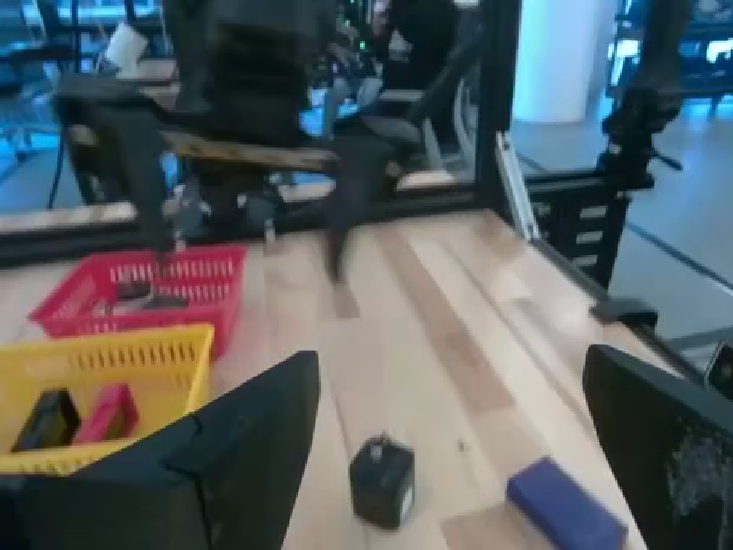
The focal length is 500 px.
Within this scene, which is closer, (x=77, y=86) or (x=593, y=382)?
(x=593, y=382)

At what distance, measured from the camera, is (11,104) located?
4.333 metres

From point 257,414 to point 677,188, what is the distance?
139.81 inches

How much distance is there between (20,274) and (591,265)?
78.0 centimetres

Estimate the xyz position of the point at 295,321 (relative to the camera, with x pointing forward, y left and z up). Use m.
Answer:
(0.485, 0.067, -0.045)

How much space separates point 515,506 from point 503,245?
368mm

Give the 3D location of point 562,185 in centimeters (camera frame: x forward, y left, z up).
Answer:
(71.4, -29.3, 13.3)

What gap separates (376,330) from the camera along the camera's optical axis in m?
0.463

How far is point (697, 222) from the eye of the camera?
99.41 inches

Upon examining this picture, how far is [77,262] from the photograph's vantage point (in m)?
0.629

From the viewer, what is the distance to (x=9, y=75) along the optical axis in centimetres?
424.2

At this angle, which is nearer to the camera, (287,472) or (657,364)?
(287,472)

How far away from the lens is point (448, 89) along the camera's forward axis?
24.09 inches

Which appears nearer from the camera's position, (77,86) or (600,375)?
(600,375)

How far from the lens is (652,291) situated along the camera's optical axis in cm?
200.2

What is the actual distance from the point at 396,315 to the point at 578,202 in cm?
40.0

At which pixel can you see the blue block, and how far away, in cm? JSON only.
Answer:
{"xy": [562, 501], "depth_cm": 27.4}

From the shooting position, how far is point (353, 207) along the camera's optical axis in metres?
0.267

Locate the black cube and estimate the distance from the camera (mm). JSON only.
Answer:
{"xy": [382, 477], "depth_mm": 277}
